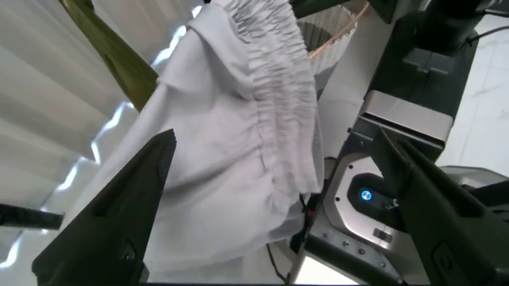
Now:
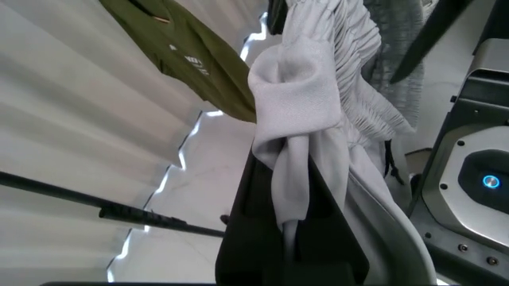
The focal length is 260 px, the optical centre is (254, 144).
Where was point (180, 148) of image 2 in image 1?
[93, 139]
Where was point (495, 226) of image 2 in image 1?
[366, 228]
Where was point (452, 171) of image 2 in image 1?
[343, 188]
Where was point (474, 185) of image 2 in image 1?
[356, 198]
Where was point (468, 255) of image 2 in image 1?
[348, 248]
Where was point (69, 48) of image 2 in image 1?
out of view
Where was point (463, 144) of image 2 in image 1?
[352, 167]
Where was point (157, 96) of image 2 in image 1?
[68, 80]
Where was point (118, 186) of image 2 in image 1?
[8, 181]
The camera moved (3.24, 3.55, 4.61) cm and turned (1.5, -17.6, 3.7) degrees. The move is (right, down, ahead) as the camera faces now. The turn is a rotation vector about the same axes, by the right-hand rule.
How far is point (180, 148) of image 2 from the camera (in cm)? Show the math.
Same point in image 1: (93, 139)
Lens distortion: small
Without the rotation = (93, 139) rotated by (-1.5, 17.6, -3.7) degrees = (189, 153)
Disparity in x = 189 - 180 = 9 px, too small to triangulate
Depth by eye ≈ 163.2 cm
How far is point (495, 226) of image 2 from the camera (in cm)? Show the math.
Same point in image 1: (366, 228)
Lens distortion: small
Without the rotation = (366, 228) rotated by (-1.5, 17.6, -3.7) degrees = (488, 243)
Disparity in y = 243 - 226 = 17 px
Pixels from centre = 243 - 144 = 99 px
Depth = (focal length × move down - pixels from centre × move ahead) / disparity = (260 × 3.55 - 99 × 4.61) / 17 = (923 - 456.39) / 17 = 466.61 / 17 = 27.4 cm
